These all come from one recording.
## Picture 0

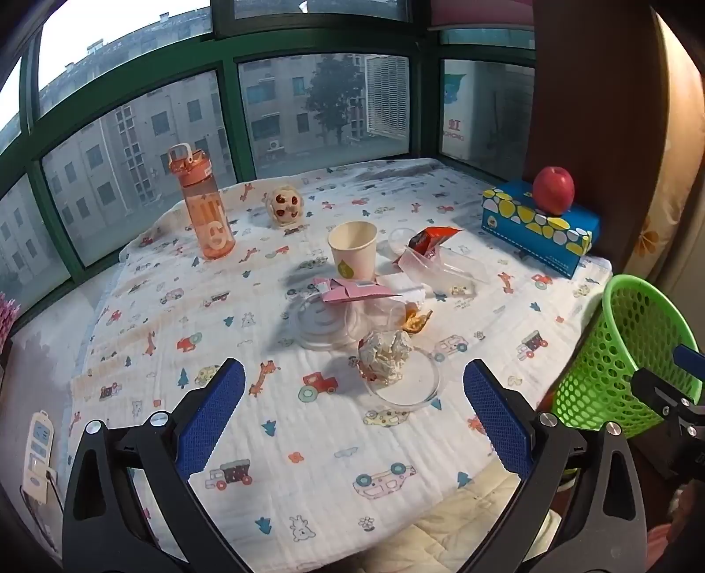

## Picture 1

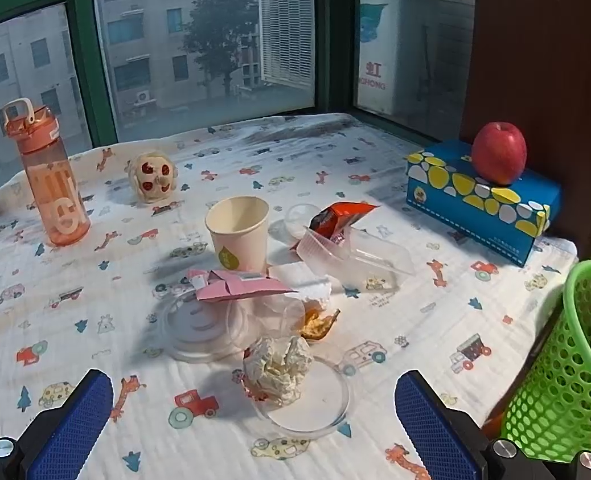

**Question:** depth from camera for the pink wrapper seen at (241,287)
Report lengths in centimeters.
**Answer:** 27.1 cm

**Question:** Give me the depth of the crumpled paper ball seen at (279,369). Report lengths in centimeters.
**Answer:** 23.9 cm

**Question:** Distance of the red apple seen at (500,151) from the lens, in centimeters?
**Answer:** 39.7 cm

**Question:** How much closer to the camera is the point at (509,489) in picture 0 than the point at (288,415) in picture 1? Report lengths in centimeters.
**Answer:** 9.3 cm

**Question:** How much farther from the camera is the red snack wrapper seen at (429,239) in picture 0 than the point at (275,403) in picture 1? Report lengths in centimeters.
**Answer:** 8.7 cm

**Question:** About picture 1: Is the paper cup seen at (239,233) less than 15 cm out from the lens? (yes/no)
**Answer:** No

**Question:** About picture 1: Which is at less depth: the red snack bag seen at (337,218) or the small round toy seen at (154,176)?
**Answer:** The red snack bag

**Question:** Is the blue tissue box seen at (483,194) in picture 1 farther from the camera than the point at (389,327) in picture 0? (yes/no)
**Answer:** Yes

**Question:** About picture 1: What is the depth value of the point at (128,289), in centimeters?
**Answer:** 38.3 cm

